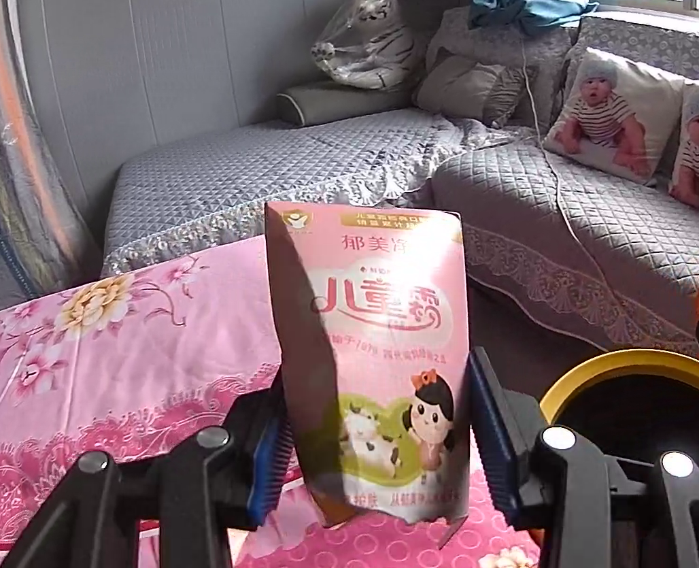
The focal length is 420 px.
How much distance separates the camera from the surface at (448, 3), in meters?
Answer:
1.939m, roughly.
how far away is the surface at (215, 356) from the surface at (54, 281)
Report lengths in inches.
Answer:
Close to 48.1in.
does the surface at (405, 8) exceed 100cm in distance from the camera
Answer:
Yes
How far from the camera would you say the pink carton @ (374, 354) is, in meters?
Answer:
That's 0.095m.
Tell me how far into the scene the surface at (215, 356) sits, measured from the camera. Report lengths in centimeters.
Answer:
The surface at (215, 356) sits about 40.5cm away.
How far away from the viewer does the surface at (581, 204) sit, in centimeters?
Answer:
Looks like 83.3cm.
